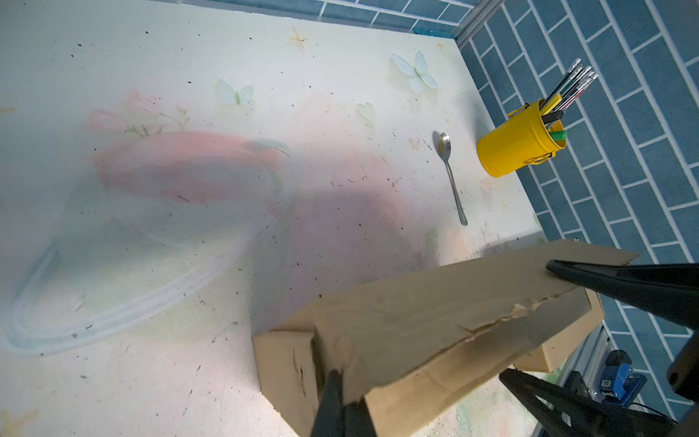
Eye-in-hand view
**Question:** how far away is the spot at pixel (482, 332) from the camera in this shot
**Answer:** 10.2 cm

**Question:** Estimate how far from the lens the spot at pixel (562, 375) is.
**Answer:** 47.6 cm

**Question:** Check: the spot at pixel (401, 18) nearer than 100 cm to camera?
**Answer:** yes

**Question:** Need depth of the spot at pixel (93, 263) from the camera.
**Answer:** 20.0 cm

**Question:** Which is at less depth: the spot at pixel (454, 126) or the spot at pixel (352, 224)?
**Answer:** the spot at pixel (352, 224)

**Question:** Now find how far the spot at pixel (454, 126) is from the spot at pixel (311, 83).
**Answer:** 32.0 cm

**Question:** Say the depth of the spot at pixel (311, 83).
**Answer:** 35.5 cm

